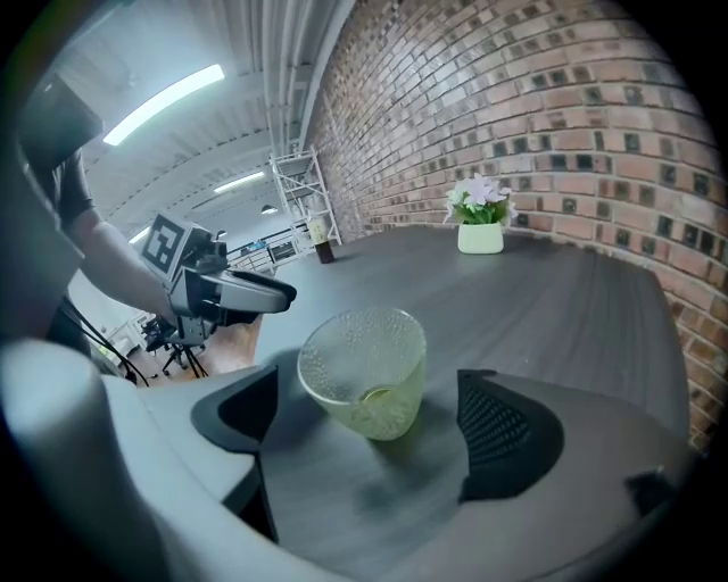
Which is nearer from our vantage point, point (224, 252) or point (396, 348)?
point (396, 348)

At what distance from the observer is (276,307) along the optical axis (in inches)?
7.04

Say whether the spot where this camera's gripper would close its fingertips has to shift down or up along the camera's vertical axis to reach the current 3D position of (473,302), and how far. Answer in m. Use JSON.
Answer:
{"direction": "up", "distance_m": 0.028}

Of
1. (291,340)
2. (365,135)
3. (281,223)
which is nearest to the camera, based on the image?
(291,340)

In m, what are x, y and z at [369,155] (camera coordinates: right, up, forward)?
(0.034, 0.938, 1.034)

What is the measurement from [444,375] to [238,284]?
0.790 ft

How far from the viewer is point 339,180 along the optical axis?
5.523ft

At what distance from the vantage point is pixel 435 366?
17.1 centimetres

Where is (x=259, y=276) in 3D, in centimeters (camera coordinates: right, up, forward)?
(-15.4, 1.6, 22.9)

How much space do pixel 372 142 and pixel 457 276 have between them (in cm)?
112.4

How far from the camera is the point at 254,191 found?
383.5cm

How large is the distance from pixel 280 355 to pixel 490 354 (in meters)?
0.292

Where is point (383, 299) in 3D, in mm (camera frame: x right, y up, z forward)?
(38, -23, 327)

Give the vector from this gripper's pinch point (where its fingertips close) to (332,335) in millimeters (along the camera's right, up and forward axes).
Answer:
(-17, 17, 18)

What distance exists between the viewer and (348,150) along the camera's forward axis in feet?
4.077

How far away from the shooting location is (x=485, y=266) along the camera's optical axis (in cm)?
33.7

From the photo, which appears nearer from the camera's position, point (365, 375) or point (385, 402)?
point (385, 402)

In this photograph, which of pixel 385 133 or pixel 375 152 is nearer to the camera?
pixel 385 133

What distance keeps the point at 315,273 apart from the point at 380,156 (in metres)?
0.902

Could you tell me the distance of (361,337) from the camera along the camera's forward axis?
132 mm

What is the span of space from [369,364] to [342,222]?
2.254m

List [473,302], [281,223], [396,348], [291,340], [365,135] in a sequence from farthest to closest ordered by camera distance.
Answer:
[281,223], [365,135], [291,340], [473,302], [396,348]

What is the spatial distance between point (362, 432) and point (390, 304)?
229 millimetres

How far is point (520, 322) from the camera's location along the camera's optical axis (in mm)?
181

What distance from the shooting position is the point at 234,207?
3.750 meters

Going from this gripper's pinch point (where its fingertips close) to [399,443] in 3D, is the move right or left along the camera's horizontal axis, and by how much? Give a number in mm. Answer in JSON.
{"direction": "right", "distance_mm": 36}

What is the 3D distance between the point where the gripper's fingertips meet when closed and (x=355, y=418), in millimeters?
33
